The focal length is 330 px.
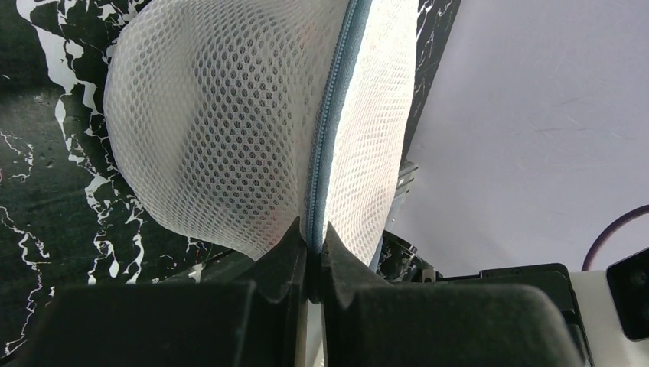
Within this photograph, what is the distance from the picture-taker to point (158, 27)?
0.503 feet

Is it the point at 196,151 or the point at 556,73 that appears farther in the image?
the point at 556,73

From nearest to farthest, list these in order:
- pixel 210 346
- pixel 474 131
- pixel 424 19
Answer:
1. pixel 210 346
2. pixel 424 19
3. pixel 474 131

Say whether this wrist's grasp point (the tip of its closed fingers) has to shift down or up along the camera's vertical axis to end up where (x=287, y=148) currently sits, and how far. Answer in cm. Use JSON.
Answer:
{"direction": "up", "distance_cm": 3.2}

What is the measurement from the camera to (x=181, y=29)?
14.6 cm

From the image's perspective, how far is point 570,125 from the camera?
50.1 cm

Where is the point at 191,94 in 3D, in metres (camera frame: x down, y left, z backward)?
(-0.039, 0.054, -0.141)

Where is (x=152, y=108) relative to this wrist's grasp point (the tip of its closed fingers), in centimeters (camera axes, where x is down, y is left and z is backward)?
(-5.4, 7.5, -0.4)

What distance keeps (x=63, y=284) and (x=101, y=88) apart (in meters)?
0.13

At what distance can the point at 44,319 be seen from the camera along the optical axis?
0.105 ft

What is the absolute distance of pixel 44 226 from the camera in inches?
7.44

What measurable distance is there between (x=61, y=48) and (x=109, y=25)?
26mm

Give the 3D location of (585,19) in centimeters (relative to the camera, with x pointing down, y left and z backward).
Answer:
(-23.7, -37.8, -46.2)

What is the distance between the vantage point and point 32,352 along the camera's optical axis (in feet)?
0.10

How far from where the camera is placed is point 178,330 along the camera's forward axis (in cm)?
3.1

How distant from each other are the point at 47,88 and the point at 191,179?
0.09 meters

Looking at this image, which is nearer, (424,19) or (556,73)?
(424,19)

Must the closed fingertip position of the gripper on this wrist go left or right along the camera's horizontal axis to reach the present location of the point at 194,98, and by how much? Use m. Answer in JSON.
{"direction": "left", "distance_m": 0.050}

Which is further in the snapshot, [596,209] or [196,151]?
[596,209]

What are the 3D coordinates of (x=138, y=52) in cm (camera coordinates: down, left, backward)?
(-6.4, 8.5, -15.6)

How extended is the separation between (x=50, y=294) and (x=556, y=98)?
0.65m

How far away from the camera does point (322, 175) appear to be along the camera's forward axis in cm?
10.3

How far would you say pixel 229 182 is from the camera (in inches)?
5.78

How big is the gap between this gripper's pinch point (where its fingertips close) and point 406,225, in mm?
625

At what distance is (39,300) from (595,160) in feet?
2.20

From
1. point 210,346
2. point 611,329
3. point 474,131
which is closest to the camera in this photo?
point 210,346

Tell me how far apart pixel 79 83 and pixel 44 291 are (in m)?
0.13
